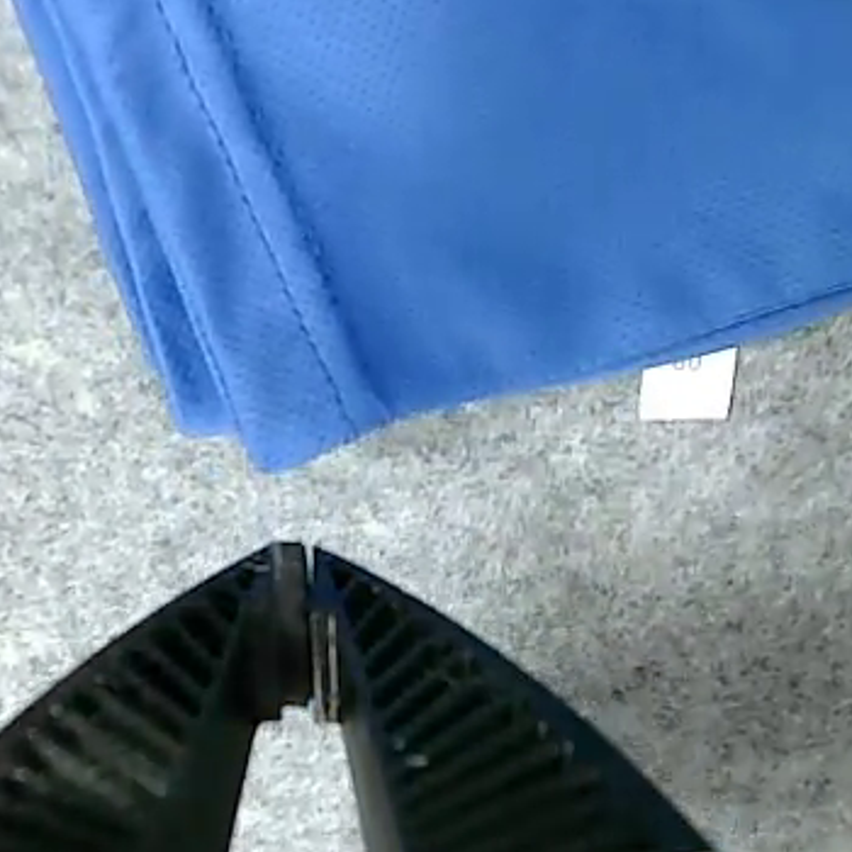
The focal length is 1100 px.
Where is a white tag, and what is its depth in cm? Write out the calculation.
Pixel: (690, 385)
Edges: (642, 388), (734, 384)
Size in pixels = √((734 - 642)² + (388 - 384)²) = 92 px
Actual size ≈ 1.4 cm
Distance from the camera = focal length · actual size / size in pixels = 1100 · 1.4 / 92 = 16.7 cm
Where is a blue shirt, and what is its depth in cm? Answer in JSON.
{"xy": [575, 69], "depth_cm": 15.4}
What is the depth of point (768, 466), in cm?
17.7
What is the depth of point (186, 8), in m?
0.153
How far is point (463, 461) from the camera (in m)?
0.178
